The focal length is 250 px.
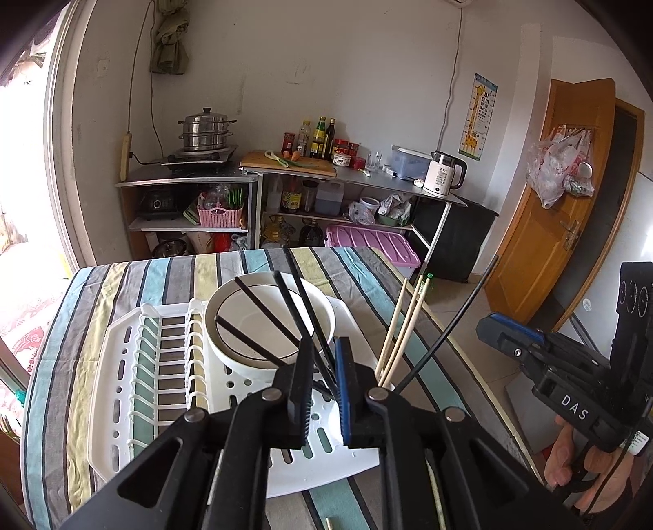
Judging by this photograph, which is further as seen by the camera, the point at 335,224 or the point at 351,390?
the point at 335,224

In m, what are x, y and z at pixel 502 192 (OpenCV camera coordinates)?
(1.396, -0.682, 1.499)

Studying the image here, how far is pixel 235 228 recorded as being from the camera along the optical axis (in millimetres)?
1144

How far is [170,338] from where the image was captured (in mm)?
306

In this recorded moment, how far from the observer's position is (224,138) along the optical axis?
3.426ft

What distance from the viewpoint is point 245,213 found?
114.6cm

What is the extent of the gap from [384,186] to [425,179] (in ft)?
1.289

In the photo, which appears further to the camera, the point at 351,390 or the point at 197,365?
the point at 197,365

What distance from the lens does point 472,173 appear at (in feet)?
5.132

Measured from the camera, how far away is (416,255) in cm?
143.2

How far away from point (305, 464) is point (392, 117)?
1.672 metres

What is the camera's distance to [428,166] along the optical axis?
126.9 cm

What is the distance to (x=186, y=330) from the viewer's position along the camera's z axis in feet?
1.054

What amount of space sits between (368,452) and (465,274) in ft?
6.720

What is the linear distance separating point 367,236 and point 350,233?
0.362 ft

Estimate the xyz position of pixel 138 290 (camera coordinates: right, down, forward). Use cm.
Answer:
(-33.4, 1.9, 36.7)

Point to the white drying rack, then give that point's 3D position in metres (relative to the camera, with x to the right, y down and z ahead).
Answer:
[122, 367], at (-0.272, 0.118, 0.245)

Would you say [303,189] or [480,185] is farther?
[480,185]
